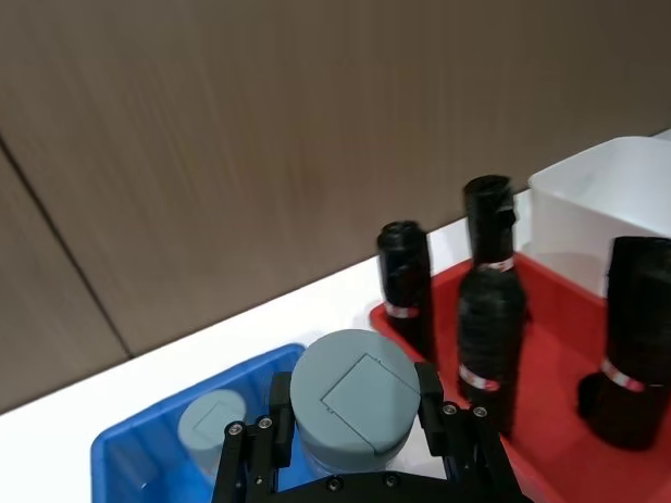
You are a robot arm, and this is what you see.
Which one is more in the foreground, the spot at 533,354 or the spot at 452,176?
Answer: the spot at 533,354
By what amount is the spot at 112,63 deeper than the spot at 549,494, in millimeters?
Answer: ~124mm
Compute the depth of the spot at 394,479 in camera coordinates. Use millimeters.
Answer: ~119mm
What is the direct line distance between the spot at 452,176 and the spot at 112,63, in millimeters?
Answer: ~436mm
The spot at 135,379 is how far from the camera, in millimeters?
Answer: ~458mm
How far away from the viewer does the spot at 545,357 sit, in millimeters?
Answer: ~406mm
